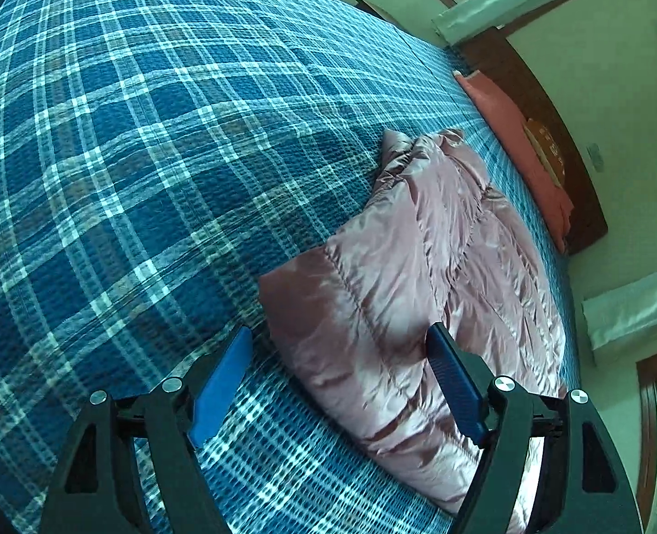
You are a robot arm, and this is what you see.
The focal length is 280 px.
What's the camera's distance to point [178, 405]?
6.4cm
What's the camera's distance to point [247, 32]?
17.3cm
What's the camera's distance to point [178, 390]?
6.8cm
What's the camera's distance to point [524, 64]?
97.5cm
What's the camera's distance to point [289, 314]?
10.6cm
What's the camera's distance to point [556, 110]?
101.4cm
